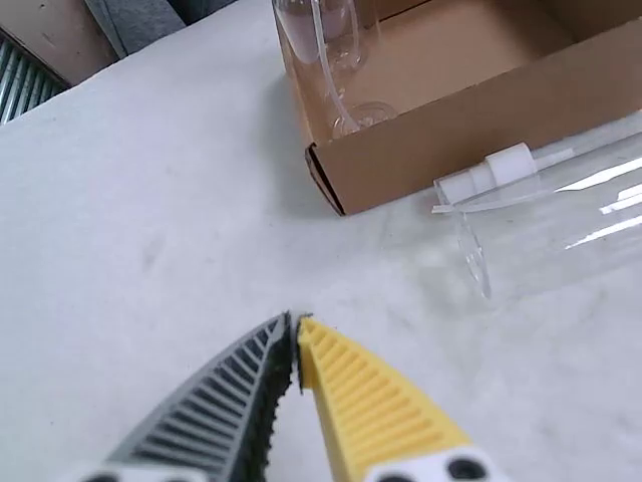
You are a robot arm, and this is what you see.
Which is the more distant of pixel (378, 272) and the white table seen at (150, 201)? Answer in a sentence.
That's the white table seen at (150, 201).

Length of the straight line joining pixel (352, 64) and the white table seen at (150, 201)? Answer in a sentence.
It comes to 18.8 centimetres.

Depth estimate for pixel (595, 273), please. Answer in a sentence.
Its depth is about 21.1 centimetres.

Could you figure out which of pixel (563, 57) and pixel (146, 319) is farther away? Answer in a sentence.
My answer is pixel (146, 319).

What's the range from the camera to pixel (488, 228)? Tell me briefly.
Around 23.7 centimetres.

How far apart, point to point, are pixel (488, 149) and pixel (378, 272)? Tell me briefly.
Roughly 9.3 centimetres.

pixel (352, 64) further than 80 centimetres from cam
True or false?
False.

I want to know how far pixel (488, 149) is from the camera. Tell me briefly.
25.5 centimetres or so.

